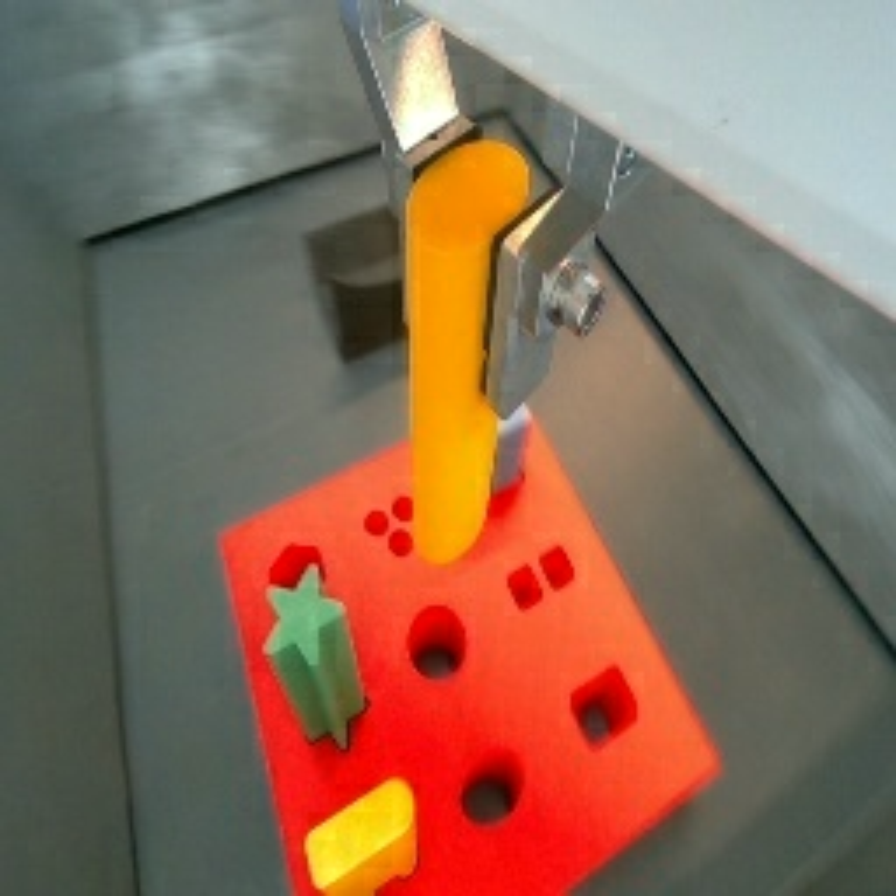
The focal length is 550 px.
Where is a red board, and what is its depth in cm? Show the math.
Position in the image: (547, 642)
Opposite edges: (270, 773), (627, 595)
Apparent span = √((627 - 270)² + (773 - 595)²) = 399 px
True span ≈ 22.8 cm
Distance from the camera = focal length · true span / apparent span = 550 · 22.8 / 399 = 31.4 cm
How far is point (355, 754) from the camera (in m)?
0.305
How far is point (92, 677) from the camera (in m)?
0.352
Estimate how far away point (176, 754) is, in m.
0.349
